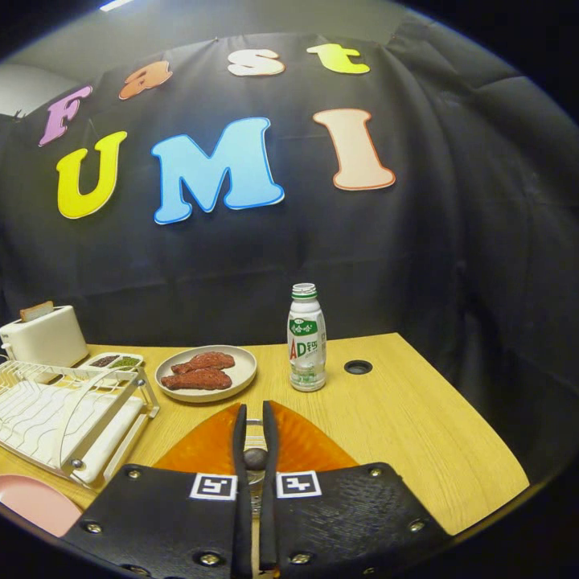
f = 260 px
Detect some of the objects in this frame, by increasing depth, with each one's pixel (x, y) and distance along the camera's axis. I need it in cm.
1. white green bottle: [306, 343]; 38.8 cm
2. white plate: [243, 373]; 49.0 cm
3. colorful foam letter: [360, 167]; 54.6 cm
4. colorful foam letter: [240, 152]; 57.5 cm
5. colorful foam letter: [72, 203]; 64.9 cm

